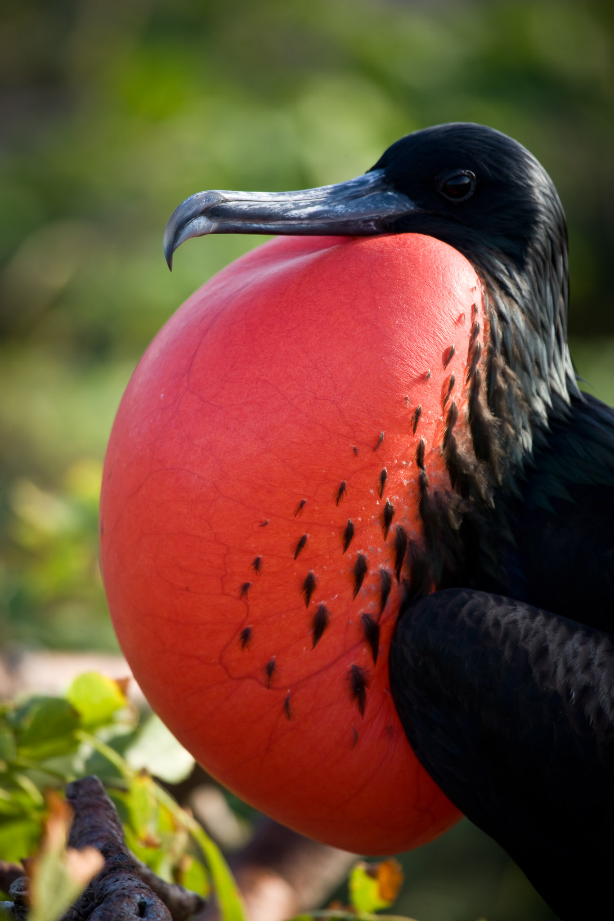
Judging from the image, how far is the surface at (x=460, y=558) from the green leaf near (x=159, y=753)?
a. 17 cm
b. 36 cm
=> a. 17 cm
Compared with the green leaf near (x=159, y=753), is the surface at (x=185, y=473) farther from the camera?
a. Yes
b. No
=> b. No
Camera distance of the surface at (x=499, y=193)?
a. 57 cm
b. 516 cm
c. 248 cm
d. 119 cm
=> a. 57 cm
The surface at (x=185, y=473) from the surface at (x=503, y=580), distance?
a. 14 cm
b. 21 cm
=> a. 14 cm
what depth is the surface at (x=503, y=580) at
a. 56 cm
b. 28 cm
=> a. 56 cm
